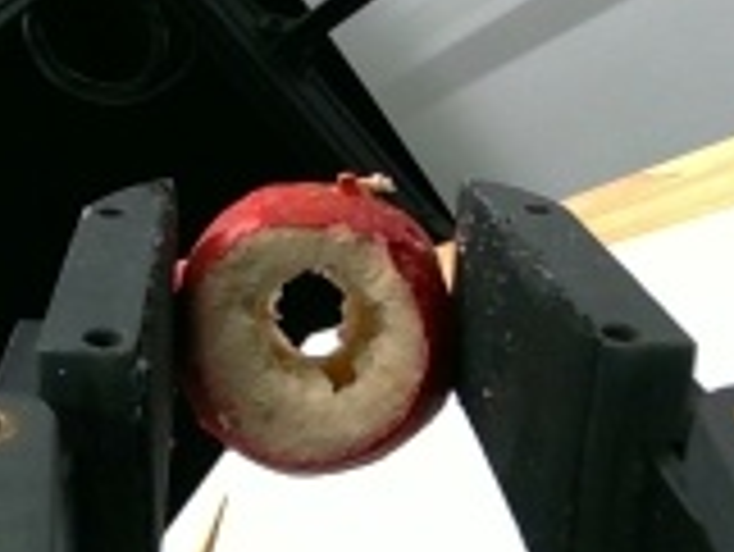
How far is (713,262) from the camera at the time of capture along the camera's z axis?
1.246 ft

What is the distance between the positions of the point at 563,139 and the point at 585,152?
0.142 ft

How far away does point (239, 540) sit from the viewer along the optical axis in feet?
1.54

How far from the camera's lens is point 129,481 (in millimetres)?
71

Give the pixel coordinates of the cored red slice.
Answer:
[316,326]

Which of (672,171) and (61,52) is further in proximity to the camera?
(61,52)

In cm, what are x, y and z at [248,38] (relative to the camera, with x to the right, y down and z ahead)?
(-17.8, -35.3, 144.8)

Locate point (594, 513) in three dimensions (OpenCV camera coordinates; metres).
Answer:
(0.016, 0.017, 0.077)

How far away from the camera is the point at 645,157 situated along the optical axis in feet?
5.46

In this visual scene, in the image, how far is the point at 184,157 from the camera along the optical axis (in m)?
1.51

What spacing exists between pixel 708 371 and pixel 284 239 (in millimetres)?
269

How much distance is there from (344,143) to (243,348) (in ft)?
4.72

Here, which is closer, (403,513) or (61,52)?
(403,513)

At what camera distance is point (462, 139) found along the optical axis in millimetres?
1806

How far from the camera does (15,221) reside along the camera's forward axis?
133.8cm

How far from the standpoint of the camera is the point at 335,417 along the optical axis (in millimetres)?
92

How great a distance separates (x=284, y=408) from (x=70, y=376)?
1.04 inches
